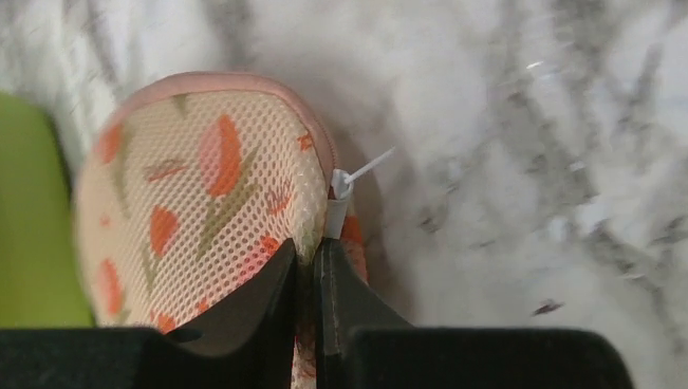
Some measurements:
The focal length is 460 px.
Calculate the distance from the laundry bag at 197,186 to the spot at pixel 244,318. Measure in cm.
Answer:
I get 10.0 centimeters.
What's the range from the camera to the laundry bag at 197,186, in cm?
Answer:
Maybe 17.1 centimeters.
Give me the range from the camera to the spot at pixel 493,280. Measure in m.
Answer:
Its depth is about 0.157 meters.
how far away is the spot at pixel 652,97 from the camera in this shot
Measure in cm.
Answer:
It's roughly 12.6 centimeters from the lens.
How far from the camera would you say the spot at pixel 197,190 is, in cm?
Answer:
Around 17.1 centimeters.
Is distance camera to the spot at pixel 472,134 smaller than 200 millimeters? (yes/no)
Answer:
Yes.
